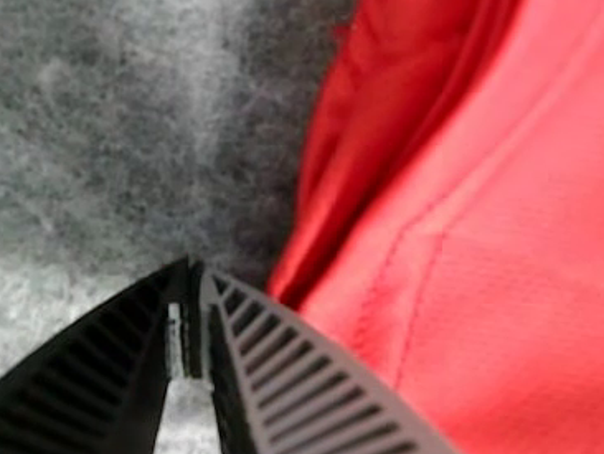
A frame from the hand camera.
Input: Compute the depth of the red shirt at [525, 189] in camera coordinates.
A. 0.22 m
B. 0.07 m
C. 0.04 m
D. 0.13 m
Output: D
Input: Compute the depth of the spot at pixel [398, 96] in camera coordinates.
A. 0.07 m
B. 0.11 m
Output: B
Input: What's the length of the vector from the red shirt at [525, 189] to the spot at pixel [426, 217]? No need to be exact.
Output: 0.02 m
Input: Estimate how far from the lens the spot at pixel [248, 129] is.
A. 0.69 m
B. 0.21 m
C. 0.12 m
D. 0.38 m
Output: C
